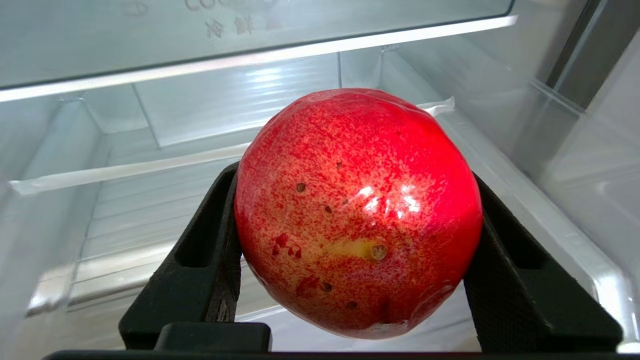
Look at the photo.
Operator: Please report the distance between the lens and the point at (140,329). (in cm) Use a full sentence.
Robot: From the lens, the point at (140,329) is about 6 cm away.
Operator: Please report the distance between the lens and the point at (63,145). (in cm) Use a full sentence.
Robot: From the lens, the point at (63,145) is about 36 cm away.
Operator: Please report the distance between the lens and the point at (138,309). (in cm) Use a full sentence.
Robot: From the lens, the point at (138,309) is about 7 cm away.
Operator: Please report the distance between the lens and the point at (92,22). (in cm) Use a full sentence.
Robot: From the lens, the point at (92,22) is about 22 cm away.
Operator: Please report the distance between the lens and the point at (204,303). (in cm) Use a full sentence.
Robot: From the lens, the point at (204,303) is about 7 cm away.
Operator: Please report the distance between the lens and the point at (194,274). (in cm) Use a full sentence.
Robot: From the lens, the point at (194,274) is about 7 cm away.
